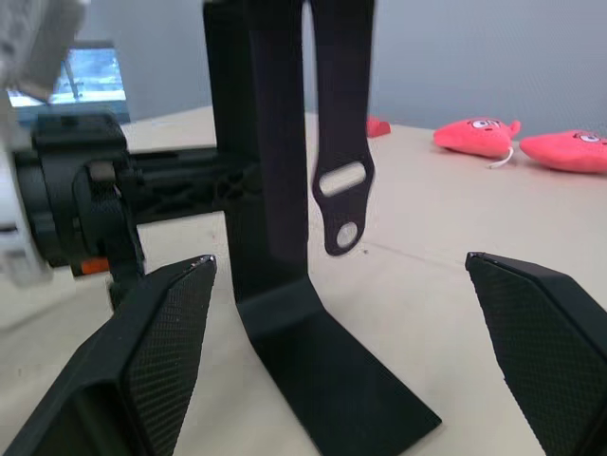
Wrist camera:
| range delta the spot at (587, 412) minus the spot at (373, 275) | -21.1 cm. |
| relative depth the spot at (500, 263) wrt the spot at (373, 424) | -8.3 cm. |
